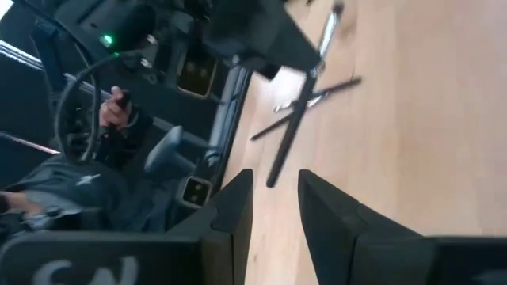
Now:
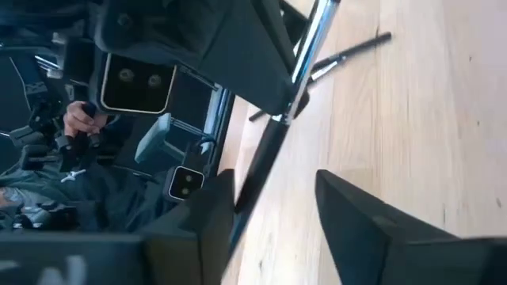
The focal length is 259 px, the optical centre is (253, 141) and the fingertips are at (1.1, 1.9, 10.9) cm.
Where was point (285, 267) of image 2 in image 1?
[274, 263]
